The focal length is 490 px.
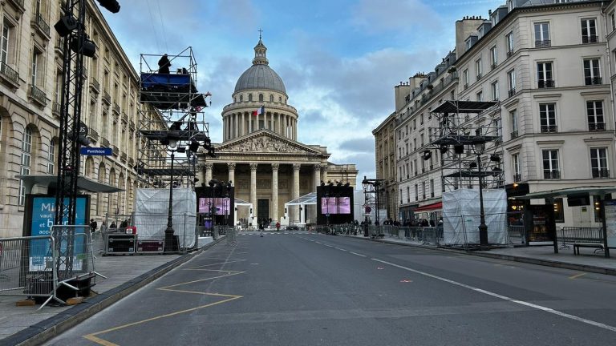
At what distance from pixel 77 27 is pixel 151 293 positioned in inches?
219

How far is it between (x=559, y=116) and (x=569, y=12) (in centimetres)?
747

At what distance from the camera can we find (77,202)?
12578mm

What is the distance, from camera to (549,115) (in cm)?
3434

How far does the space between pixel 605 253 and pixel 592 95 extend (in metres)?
22.1

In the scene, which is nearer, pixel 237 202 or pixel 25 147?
pixel 25 147

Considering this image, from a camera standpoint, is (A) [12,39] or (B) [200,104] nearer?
(A) [12,39]

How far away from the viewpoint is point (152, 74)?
88.5 ft

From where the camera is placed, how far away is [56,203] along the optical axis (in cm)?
900

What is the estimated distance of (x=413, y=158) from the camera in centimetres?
5841

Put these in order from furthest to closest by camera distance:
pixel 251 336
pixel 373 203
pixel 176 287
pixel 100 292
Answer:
pixel 373 203
pixel 176 287
pixel 100 292
pixel 251 336

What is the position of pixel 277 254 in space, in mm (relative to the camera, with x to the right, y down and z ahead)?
(-1258, 3404, 20281)

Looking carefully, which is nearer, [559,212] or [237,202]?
[559,212]

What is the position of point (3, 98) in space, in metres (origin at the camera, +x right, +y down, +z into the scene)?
(-12.11, -2.95, 19.30)

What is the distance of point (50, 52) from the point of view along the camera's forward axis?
962 inches

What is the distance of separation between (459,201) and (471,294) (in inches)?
563

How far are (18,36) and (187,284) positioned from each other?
1585 centimetres

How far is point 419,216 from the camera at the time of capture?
189 feet

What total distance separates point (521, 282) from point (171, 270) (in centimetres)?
971

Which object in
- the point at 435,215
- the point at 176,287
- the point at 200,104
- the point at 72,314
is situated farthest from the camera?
the point at 435,215

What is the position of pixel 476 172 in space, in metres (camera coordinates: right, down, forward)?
(9.00, -0.02, 25.97)

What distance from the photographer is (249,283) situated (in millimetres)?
10875

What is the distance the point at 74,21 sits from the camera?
956cm
